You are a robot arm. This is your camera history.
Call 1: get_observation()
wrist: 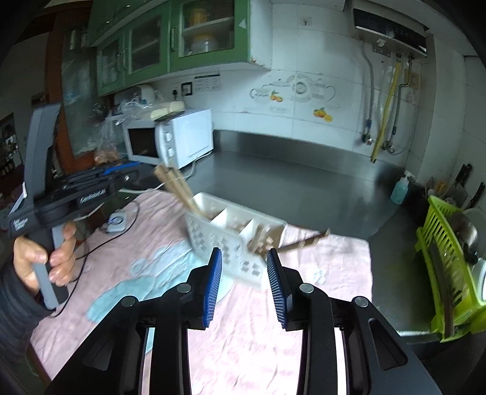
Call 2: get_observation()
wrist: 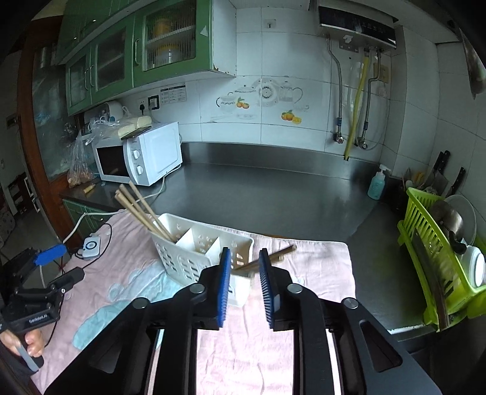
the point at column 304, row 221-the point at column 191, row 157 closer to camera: The point at column 304, row 221
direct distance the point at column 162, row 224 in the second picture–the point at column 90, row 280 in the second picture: 29.0 centimeters
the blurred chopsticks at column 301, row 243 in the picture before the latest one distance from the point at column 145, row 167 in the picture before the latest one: 21.4 centimeters
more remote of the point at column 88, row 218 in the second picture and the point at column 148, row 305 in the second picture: The point at column 88, row 218 in the second picture
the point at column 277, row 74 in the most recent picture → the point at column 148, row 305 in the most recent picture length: 95.3 centimeters
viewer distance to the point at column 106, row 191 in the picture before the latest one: 13.6 centimeters
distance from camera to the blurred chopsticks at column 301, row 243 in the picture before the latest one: 21.3 centimeters
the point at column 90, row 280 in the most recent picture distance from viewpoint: 34.7 centimeters
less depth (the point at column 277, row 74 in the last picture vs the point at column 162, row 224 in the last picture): The point at column 162, row 224 in the last picture
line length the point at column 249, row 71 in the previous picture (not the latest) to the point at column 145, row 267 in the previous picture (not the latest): 96.9 centimeters
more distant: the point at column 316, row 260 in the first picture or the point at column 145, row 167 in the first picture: The point at column 316, row 260 in the first picture
